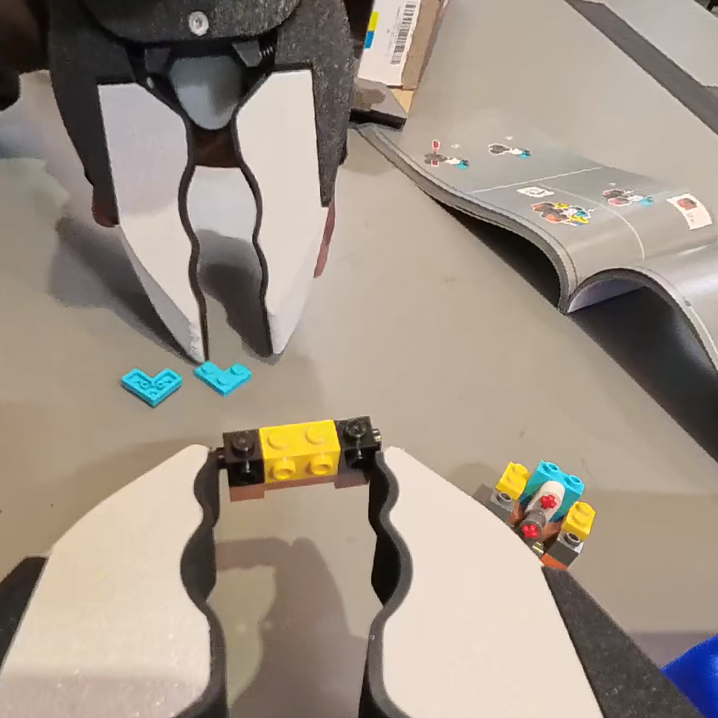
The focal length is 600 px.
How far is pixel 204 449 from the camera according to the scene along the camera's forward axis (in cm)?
11.9

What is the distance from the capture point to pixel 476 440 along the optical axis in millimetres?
243

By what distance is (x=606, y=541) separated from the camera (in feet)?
0.723

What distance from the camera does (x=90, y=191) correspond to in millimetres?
307

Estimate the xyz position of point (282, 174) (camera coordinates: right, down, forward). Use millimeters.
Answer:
(-28, -59, 222)

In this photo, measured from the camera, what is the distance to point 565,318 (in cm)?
32.0

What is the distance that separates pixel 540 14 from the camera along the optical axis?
0.675m

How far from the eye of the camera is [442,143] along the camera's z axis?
1.382ft

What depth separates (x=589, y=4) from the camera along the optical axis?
0.729 m

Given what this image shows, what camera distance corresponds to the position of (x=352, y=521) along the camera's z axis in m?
0.200

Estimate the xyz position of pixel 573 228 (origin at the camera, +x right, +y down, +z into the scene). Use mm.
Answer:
(105, -58, 335)
